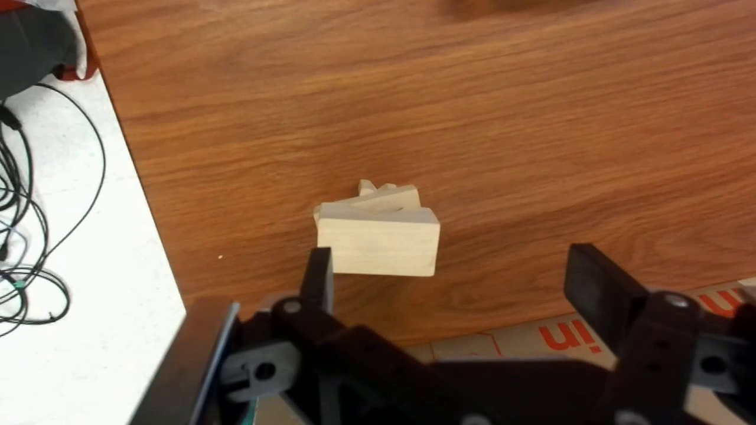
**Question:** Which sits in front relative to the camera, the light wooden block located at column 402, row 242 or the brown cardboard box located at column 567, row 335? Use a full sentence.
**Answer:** Of the light wooden block located at column 402, row 242 and the brown cardboard box located at column 567, row 335, the one in front from the camera's view is the light wooden block.

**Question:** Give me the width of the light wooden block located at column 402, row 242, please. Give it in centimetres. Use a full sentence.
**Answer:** In reality, the light wooden block located at column 402, row 242 is 3.1 centimeters wide.

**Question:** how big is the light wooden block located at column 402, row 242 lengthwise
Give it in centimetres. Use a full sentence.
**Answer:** Based on the photo, the length of the light wooden block located at column 402, row 242 is estimated at 5.9 centimeters.

